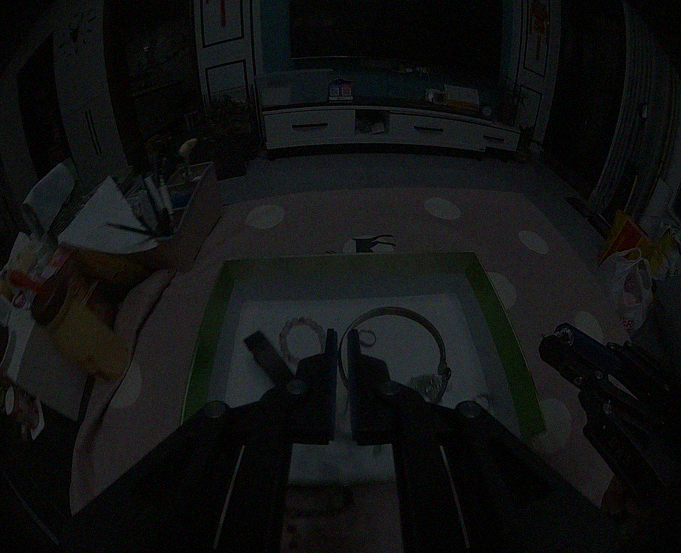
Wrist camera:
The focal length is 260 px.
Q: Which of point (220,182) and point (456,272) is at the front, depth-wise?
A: Point (456,272), it seems.
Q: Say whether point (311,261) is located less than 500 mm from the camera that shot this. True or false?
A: true
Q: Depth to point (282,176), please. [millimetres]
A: Maybe 1519 mm.
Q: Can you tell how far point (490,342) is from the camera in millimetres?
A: It's roughly 228 mm from the lens.
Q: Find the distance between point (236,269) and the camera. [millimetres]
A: I'd say 266 mm.
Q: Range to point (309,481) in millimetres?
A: Somewhere near 168 mm.
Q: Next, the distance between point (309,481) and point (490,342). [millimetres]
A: Estimated: 218 mm.
